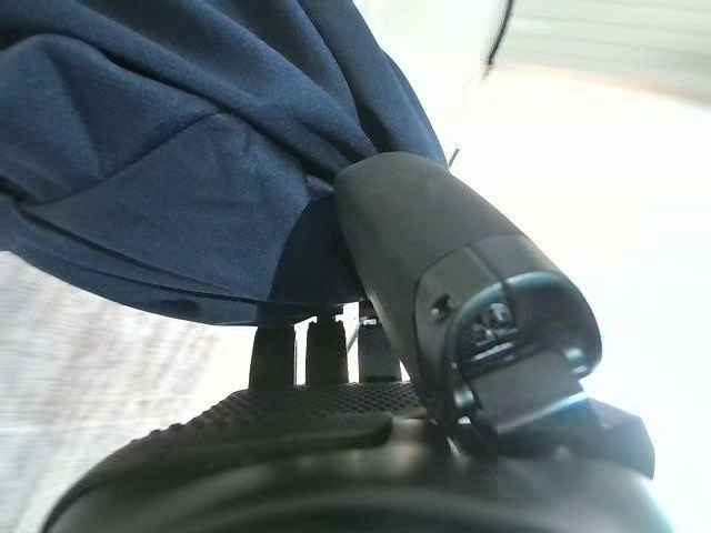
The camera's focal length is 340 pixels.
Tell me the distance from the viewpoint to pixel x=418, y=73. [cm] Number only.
174.0
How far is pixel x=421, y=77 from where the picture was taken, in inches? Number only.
70.3
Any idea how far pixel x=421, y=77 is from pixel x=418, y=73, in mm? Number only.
54
